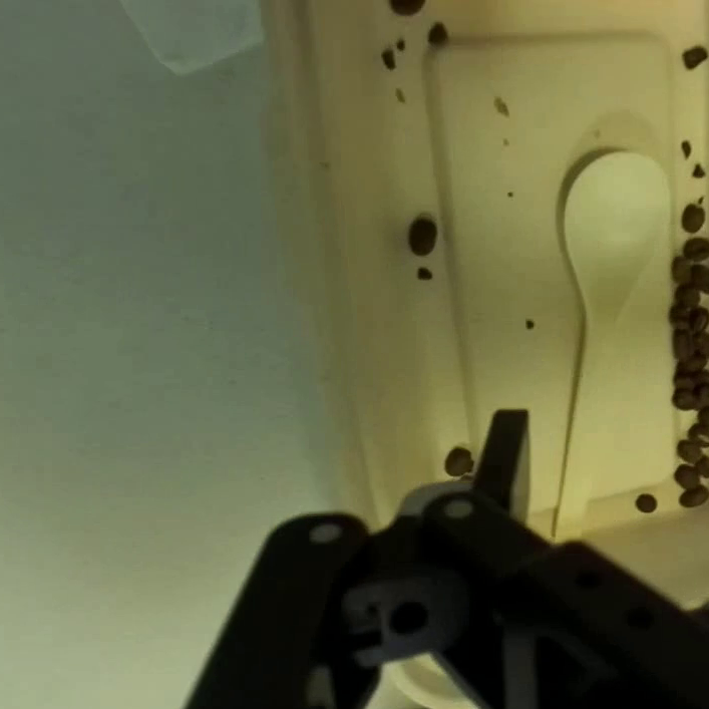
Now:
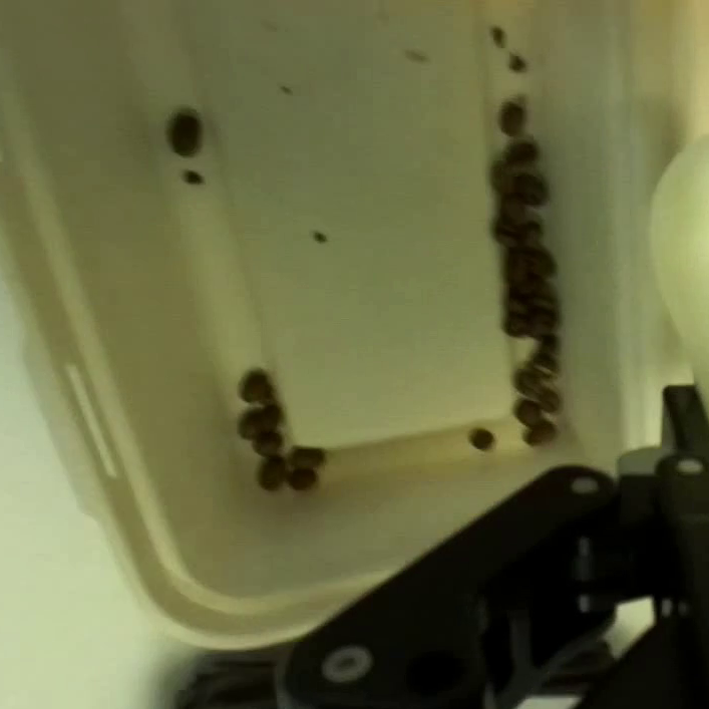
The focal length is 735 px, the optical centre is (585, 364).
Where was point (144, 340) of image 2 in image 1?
[380, 422]
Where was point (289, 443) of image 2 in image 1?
hidden
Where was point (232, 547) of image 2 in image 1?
hidden
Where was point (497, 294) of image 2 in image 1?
[669, 372]
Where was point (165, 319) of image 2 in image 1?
[392, 401]
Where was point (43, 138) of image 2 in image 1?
[341, 248]
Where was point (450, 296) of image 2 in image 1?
[627, 374]
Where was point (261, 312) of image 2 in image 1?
[468, 392]
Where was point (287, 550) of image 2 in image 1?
hidden
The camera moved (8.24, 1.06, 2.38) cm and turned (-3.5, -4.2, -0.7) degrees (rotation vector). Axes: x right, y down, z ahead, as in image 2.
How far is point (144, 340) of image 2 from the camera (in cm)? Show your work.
In image 1: (380, 422)
Lens distortion: small
With the camera's turn undone = (380, 422) rotated by (3.5, 4.2, 0.7) degrees = (437, 374)
Disparity in x = 437 - 144 = 293 px
Pixels from centre = 437 - 585 = -148 px
Depth = (focal length · move right - pixels from centre · move ahead) / disparity = (735 · 8.24 - (-148) · 2.38) / 293 = (6056.4 - (-352.24)) / 293 = 6408.64 / 293 = 21.9 cm
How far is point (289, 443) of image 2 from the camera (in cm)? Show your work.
In image 1: hidden, so can't triangulate
Depth ≈ 26.4 cm
